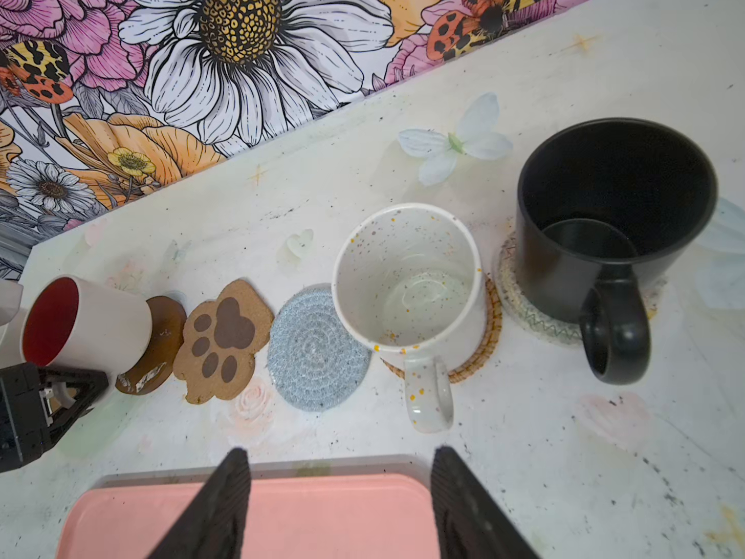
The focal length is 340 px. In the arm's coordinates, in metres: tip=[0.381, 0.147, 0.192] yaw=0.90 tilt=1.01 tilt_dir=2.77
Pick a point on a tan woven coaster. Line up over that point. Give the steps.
Tan woven coaster: pixel (470, 370)
Spot straight below the gripper: (445, 461)
Error right in the picture: about 0.026 m
Error up in the picture: about 0.056 m
Picture right, in the arm's axes = (cos(yaw), sin(yaw)) = (cos(0.90), sin(0.90)) = (0.622, 0.783)
Picture up, in the arm's axes = (-sin(yaw), cos(yaw)) = (-0.783, 0.622)
Move = error right * picture right + error up * picture up = 0.026 * (0.622, 0.783) + 0.056 * (-0.783, 0.622) = (-0.028, 0.055) m
New position = tip + move = (0.381, 0.147) + (-0.028, 0.055) = (0.353, 0.202) m
Distance to move = sqrt((-0.028)^2 + 0.055^2) = 0.062 m
Lined up before the move (within 0.02 m)? 0.062 >= 0.02, so no
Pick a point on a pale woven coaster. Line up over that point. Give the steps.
Pale woven coaster: pixel (531, 319)
Spot straight below the gripper: (445, 461)
Error right in the picture: about 0.074 m
Error up in the picture: about 0.085 m
Picture right, in the arm's axes = (cos(yaw), sin(yaw)) = (cos(0.90), sin(0.90)) = (0.622, 0.783)
Picture up, in the arm's axes = (-sin(yaw), cos(yaw)) = (-0.783, 0.622)
Move = error right * picture right + error up * picture up = 0.074 * (0.622, 0.783) + 0.085 * (-0.783, 0.622) = (-0.021, 0.111) m
New position = tip + move = (0.381, 0.147) + (-0.021, 0.111) = (0.360, 0.258) m
Distance to move = sqrt((-0.021)^2 + 0.111^2) = 0.113 m
Lined up before the move (within 0.02 m)? 0.113 >= 0.02, so no
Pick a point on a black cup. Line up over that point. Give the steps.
Black cup: pixel (617, 195)
Spot straight below the gripper: (445, 461)
Error right in the picture: about 0.134 m
Error up in the picture: about 0.140 m
Picture right, in the arm's axes = (cos(yaw), sin(yaw)) = (cos(0.90), sin(0.90)) = (0.622, 0.783)
Picture up, in the arm's axes = (-sin(yaw), cos(yaw)) = (-0.783, 0.622)
Move = error right * picture right + error up * picture up = 0.134 * (0.622, 0.783) + 0.140 * (-0.783, 0.622) = (-0.026, 0.192) m
New position = tip + move = (0.381, 0.147) + (-0.026, 0.192) = (0.355, 0.339) m
Distance to move = sqrt((-0.026)^2 + 0.192^2) = 0.194 m
Lined up before the move (within 0.02 m)? 0.194 >= 0.02, so no
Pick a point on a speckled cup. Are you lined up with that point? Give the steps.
Speckled cup: pixel (409, 301)
Spot straight below the gripper: (445, 461)
Error right in the picture: about -0.013 m
Error up in the picture: about 0.110 m
Picture right, in the arm's axes = (cos(yaw), sin(yaw)) = (cos(0.90), sin(0.90)) = (0.622, 0.783)
Picture up, in the arm's axes = (-sin(yaw), cos(yaw)) = (-0.783, 0.622)
Move = error right * picture right + error up * picture up = -0.013 * (0.622, 0.783) + 0.110 * (-0.783, 0.622) = (-0.094, 0.058) m
New position = tip + move = (0.381, 0.147) + (-0.094, 0.058) = (0.287, 0.205) m
Distance to move = sqrt((-0.094)^2 + 0.058^2) = 0.110 m
Lined up (within 0.02 m)? 0.110 >= 0.02, so no
